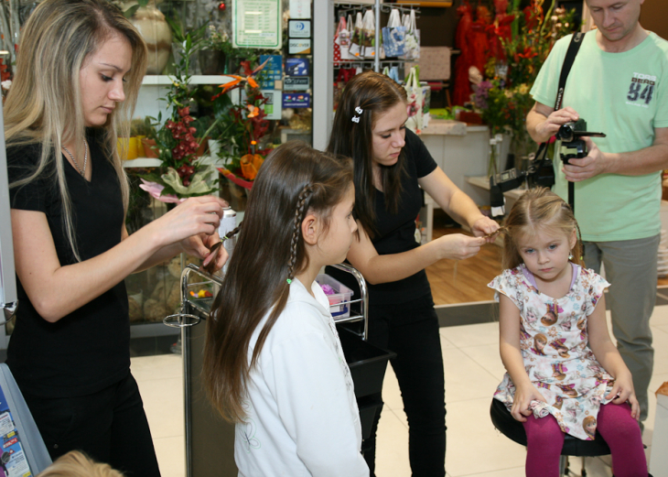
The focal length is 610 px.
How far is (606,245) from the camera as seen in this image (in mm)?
2398

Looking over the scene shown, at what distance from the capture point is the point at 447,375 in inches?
130

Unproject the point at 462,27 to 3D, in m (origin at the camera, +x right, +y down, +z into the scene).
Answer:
(1.51, -2.48, 7.21)

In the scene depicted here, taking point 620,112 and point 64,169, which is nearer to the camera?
point 64,169

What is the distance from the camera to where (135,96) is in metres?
1.53

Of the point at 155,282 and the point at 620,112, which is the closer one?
the point at 620,112

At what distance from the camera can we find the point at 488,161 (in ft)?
21.5

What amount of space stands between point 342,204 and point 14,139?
0.66 m

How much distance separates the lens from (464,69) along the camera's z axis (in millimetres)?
7203

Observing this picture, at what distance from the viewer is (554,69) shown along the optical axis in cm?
248

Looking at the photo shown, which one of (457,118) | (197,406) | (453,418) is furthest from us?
(457,118)

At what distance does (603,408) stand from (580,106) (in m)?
1.18

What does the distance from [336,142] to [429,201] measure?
3880mm

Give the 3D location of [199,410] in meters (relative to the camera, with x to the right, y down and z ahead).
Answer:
(-0.41, 0.53, 1.88)

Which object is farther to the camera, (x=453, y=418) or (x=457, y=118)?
(x=457, y=118)

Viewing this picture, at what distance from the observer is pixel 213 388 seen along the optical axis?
1.30m

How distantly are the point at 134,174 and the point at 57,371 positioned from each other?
2.32m

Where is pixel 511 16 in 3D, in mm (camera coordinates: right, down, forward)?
(1834, -2292, 6336)

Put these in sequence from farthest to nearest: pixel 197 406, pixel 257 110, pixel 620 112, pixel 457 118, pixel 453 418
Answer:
1. pixel 457 118
2. pixel 257 110
3. pixel 453 418
4. pixel 620 112
5. pixel 197 406

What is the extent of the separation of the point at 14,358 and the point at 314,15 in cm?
258

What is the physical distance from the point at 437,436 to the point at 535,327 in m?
0.47

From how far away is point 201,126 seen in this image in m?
3.46

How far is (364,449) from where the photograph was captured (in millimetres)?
1751
